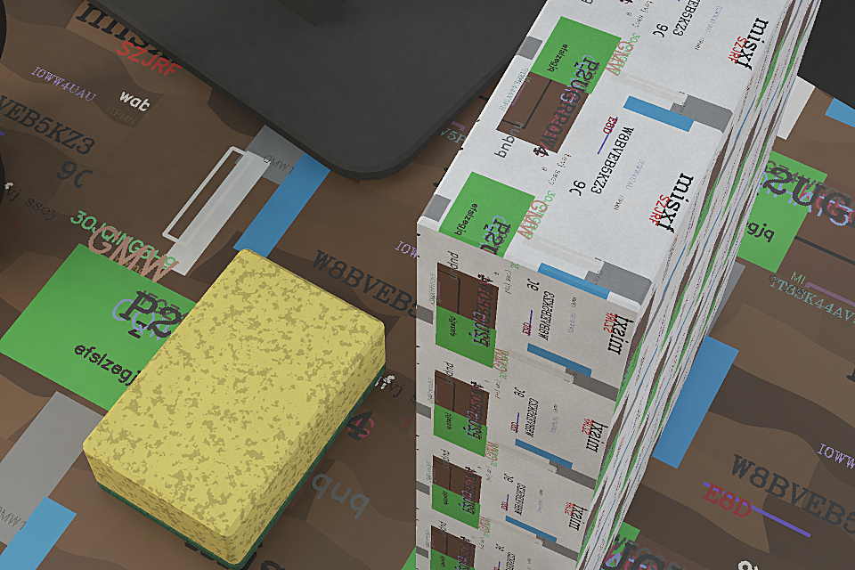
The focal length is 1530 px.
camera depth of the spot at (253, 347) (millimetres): 608
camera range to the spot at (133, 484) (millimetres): 583
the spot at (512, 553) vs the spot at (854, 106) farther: spot at (854, 106)
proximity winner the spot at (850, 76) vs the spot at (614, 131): spot at (614, 131)
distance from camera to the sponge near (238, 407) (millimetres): 594
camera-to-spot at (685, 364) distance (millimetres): 594
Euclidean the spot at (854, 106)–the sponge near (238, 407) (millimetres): 258
